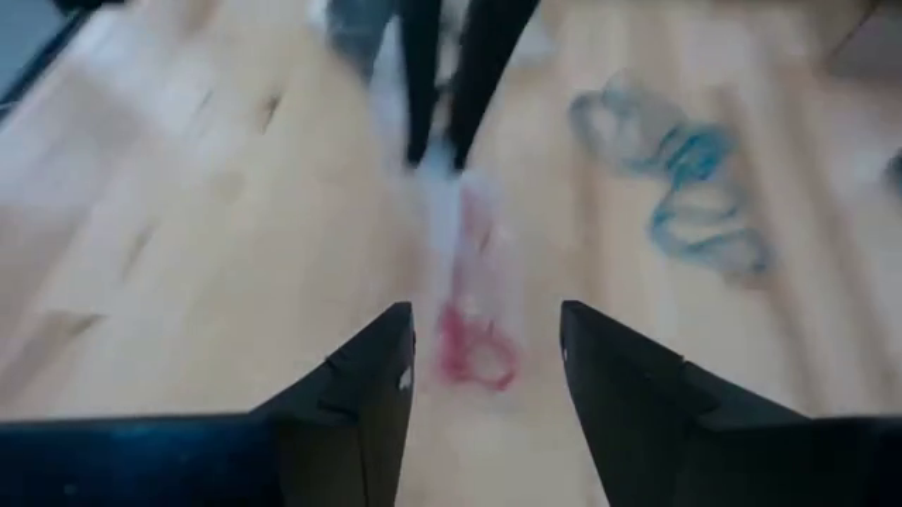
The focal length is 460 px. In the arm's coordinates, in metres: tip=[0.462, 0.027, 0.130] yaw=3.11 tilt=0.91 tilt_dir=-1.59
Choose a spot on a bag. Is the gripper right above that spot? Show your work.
Bag: pixel (465, 268)
Going straight down, the gripper lands at: (474, 435)
Gap right in the picture ≈ -0.003 m
Gap up in the picture ≈ 0.094 m
Picture right, in the arm's axes = (cos(yaw), sin(yaw)) = (cos(3.11), sin(3.11)) = (-1.000, 0.032)
Picture up, in the arm's axes = (-sin(yaw), cos(yaw)) = (-0.032, -1.000)
Move = gap right × picture right + gap up × picture up = -0.003 × (-1.000, 0.032) + 0.094 × (-0.032, -1.000) = (0.000, -0.094) m
Target = tip + move = (0.462, 0.027) + (0.000, -0.094) = (0.462, -0.067) m
Distance to move = √(0.000² + (-0.094)²) = 0.094 m
Lined up (within 0.02 m)? 0.094 ≥ 0.02, so no
